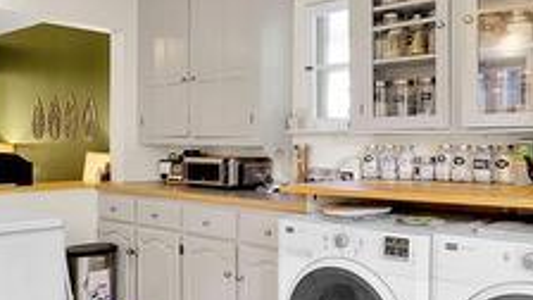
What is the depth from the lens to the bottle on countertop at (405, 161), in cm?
308.4
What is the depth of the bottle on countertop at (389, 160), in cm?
313.5
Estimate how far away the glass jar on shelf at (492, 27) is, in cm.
271.1
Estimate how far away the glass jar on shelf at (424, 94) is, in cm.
293.8
